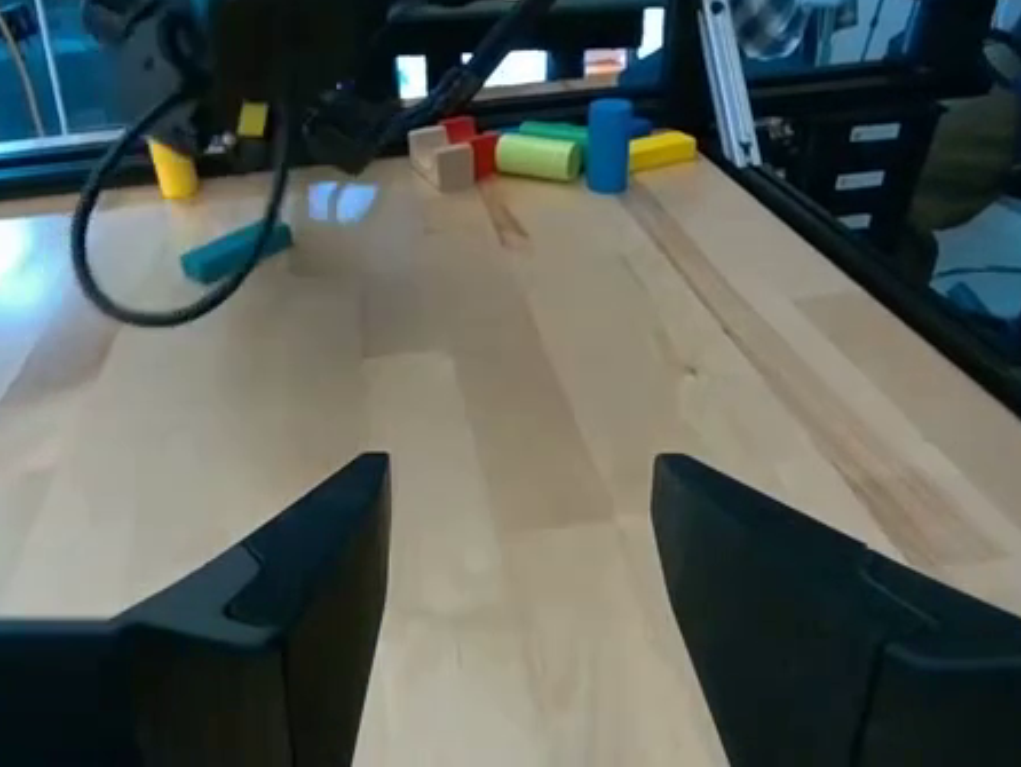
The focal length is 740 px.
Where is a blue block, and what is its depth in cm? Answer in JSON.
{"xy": [607, 152], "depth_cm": 51.5}
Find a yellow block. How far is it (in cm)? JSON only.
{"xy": [660, 149], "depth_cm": 55.9}
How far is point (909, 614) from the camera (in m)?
0.061
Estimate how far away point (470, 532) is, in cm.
28.0
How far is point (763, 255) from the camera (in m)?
0.440
